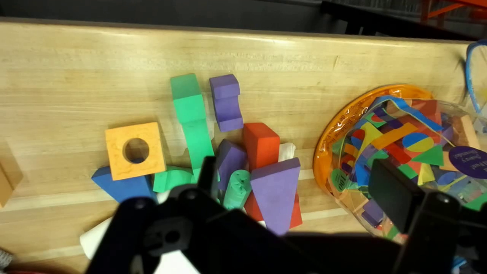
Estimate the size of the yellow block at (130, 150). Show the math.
Actual size ≈ 7.5 cm
Opposite edges: (108, 155), (161, 145)
Apparent size = √((161 - 108)² + (155 - 145)²) = 54 px
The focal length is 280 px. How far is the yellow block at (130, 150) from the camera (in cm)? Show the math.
Distance = focal length · actual size / apparent size = 280 · 7.5 / 54 = 38.9 cm
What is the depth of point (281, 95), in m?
0.468
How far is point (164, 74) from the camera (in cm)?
39.7
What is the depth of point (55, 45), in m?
0.343
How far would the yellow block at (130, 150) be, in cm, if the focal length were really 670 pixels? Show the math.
Distance = focal length · actual size / apparent size = 670 · 7.5 / 54 = 93.1 cm
